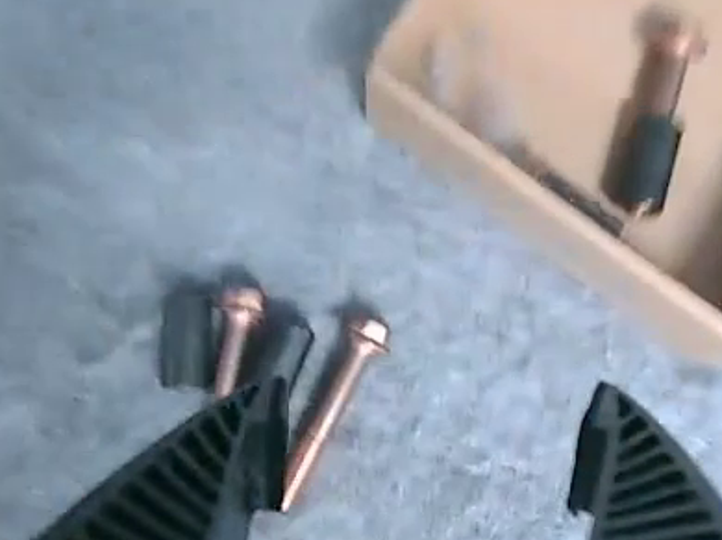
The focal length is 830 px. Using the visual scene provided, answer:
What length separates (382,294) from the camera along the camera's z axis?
0.31 m

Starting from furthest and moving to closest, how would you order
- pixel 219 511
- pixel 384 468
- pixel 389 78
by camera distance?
pixel 384 468
pixel 389 78
pixel 219 511

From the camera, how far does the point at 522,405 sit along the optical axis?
30.7 cm

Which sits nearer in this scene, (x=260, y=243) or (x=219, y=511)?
(x=219, y=511)

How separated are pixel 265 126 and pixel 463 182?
0.08 meters

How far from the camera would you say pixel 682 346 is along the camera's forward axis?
0.983ft

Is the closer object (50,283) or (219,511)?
(219,511)

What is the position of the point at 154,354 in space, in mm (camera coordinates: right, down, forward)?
(-77, 31, 311)

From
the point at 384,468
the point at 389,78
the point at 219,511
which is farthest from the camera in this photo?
the point at 384,468

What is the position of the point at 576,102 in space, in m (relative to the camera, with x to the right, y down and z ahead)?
(0.083, -0.065, 0.321)

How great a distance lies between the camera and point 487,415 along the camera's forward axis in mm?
307

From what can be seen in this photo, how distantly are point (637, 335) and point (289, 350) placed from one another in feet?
0.42

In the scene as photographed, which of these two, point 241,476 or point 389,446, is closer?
point 241,476

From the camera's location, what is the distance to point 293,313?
0.31 meters

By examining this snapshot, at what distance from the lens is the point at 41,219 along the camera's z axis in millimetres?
319

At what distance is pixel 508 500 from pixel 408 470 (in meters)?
0.04

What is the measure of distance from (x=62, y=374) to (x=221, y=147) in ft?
0.34

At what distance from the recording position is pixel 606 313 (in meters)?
0.31

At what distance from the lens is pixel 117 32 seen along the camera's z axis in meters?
0.33

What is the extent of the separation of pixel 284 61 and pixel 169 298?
103mm

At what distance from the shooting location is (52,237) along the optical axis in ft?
1.04

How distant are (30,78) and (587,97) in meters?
0.22

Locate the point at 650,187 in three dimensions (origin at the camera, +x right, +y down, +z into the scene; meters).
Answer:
(0.104, -0.030, 0.301)
